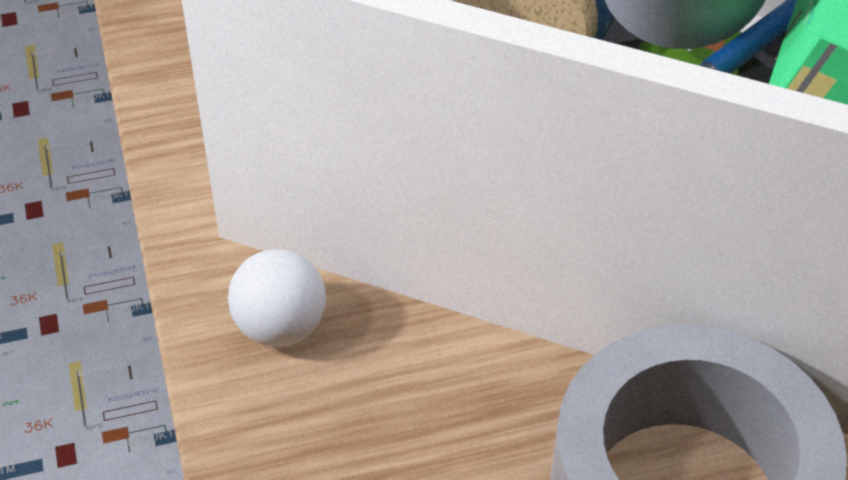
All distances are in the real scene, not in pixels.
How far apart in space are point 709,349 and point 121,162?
1.30 m

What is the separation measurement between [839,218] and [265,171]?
0.814 feet

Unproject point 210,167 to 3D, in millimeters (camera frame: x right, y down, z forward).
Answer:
(-96, -33, 659)

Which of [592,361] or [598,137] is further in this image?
[592,361]

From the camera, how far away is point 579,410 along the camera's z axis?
578mm

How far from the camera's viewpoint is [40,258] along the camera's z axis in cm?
169.9

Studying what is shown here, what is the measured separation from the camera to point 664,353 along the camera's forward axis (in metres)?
0.60

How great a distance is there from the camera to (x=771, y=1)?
786 mm

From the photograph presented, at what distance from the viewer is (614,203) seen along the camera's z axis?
577mm

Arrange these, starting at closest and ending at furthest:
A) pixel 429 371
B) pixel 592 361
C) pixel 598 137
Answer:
pixel 598 137, pixel 592 361, pixel 429 371

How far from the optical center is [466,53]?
547 millimetres

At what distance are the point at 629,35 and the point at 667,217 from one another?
0.20m

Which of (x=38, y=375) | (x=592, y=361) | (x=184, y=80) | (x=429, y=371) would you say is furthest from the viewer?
(x=38, y=375)

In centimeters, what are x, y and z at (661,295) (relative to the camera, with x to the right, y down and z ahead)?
(9.8, 2.3, 60.7)

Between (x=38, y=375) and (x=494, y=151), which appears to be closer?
(x=494, y=151)

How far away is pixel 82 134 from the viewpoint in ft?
6.00

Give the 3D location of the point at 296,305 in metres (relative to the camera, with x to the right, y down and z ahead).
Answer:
(-0.055, 0.028, 0.628)

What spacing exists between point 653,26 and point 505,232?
112 mm

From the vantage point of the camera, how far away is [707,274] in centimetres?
58.7

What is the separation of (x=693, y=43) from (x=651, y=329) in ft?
0.44

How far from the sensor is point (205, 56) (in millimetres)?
605

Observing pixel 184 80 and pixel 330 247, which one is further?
pixel 184 80

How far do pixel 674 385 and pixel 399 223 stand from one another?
136mm
